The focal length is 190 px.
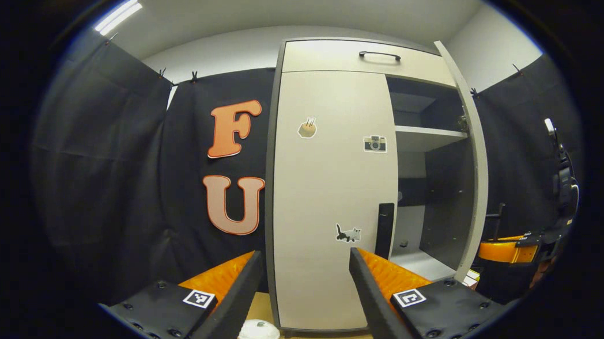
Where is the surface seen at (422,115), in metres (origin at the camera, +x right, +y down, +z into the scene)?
(0.480, -0.246, 0.594)

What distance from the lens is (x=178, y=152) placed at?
2.656ft

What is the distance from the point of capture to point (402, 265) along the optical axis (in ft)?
1.53

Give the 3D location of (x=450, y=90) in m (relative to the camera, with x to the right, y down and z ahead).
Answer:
(0.446, -0.270, 0.369)

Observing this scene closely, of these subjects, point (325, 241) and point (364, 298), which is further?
point (325, 241)

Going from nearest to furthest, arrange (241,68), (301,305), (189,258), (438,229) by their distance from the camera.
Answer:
(301,305)
(438,229)
(189,258)
(241,68)

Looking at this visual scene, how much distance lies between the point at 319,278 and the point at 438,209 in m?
0.46

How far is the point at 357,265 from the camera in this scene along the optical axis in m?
0.12

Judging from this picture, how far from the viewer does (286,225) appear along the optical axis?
0.36 metres

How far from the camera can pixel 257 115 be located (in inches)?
33.86

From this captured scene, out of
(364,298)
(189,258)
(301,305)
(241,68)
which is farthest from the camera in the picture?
(241,68)

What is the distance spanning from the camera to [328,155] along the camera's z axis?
365 millimetres

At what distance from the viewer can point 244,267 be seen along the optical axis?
0.11 metres

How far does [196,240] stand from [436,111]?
50.69 inches

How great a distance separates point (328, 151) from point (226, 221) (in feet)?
2.34

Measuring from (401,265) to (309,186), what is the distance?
464mm

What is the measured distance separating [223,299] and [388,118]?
419 mm

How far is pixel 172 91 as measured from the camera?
87.5 cm

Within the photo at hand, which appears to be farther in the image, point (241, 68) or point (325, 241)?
point (241, 68)

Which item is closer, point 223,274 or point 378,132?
point 223,274

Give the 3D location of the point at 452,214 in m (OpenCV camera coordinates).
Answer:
(0.450, 0.157, 0.401)

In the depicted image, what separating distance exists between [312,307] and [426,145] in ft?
2.06

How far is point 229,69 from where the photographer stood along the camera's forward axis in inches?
42.36
